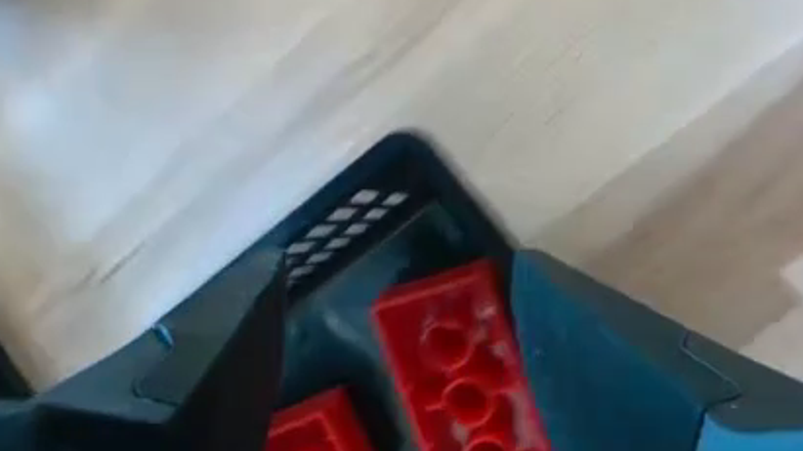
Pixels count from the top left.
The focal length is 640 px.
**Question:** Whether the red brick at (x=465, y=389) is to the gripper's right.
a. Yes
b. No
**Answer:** a. Yes

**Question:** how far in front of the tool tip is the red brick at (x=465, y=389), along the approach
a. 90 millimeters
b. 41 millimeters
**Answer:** b. 41 millimeters

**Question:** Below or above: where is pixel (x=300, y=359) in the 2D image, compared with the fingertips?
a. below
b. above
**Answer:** a. below

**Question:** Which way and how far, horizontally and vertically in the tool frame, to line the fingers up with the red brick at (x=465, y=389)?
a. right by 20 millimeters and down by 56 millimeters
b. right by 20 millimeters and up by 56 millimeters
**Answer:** a. right by 20 millimeters and down by 56 millimeters

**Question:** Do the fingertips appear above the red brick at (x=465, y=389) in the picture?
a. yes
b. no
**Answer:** a. yes

